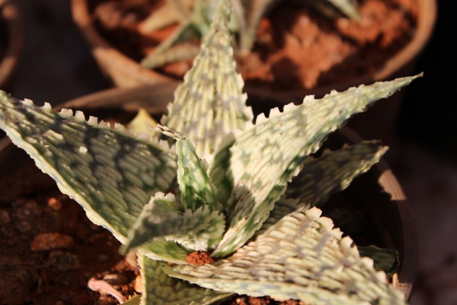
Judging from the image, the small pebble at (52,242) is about 0.6 inches long.
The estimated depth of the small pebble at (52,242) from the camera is 11.5 inches.
